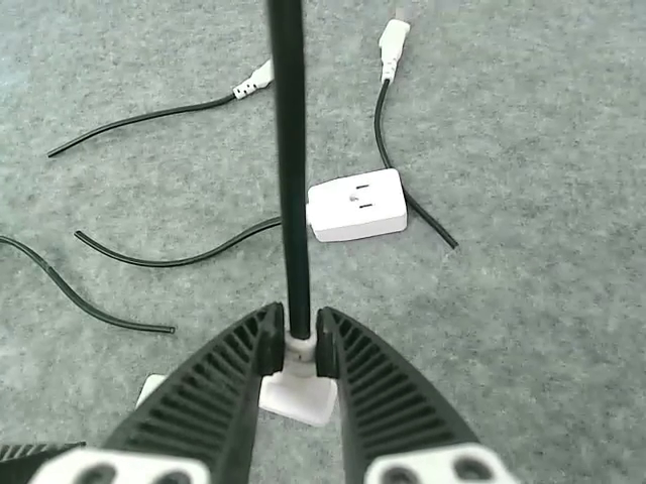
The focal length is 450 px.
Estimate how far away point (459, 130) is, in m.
0.280
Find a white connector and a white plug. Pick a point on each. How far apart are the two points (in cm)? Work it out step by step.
White connector: pixel (396, 32), depth ~ 30.2 cm
White plug: pixel (353, 207), depth ~ 23.7 cm
Difference in the image plane ~ 12.4 cm
Depth difference = 30.2 - 23.7 = 6.5 cm
Total distance = sqrt(difference in the image plane**2 + depth difference**2) = sqrt(12.4**2 + 6.5**2) = 14.0 cm
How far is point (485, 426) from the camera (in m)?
0.203
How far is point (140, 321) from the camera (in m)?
0.242
